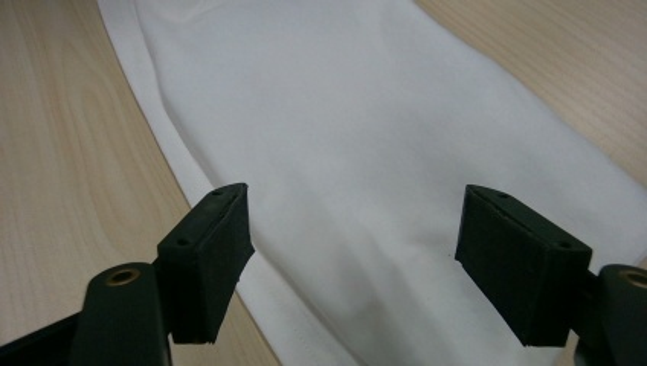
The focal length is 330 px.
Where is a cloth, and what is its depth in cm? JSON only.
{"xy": [366, 153], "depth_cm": 17.9}
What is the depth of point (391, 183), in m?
0.170
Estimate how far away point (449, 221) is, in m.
0.160
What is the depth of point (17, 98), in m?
0.193
